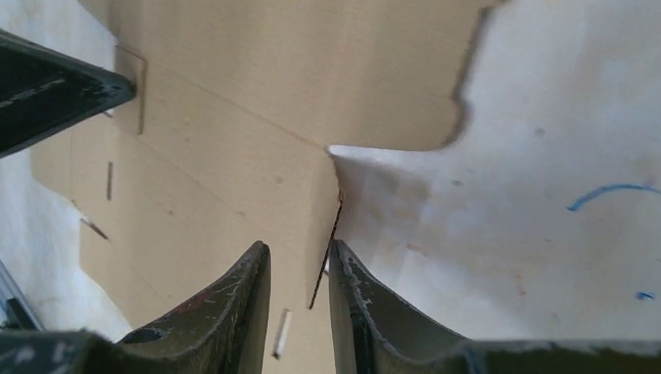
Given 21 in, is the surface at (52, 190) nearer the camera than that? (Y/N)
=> Y.
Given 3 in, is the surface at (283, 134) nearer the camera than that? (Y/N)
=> N.
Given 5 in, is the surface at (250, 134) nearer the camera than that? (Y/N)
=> N.
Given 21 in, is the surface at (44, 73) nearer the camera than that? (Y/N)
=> Y.
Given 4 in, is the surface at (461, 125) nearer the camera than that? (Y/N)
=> N.
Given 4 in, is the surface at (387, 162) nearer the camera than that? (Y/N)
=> N.
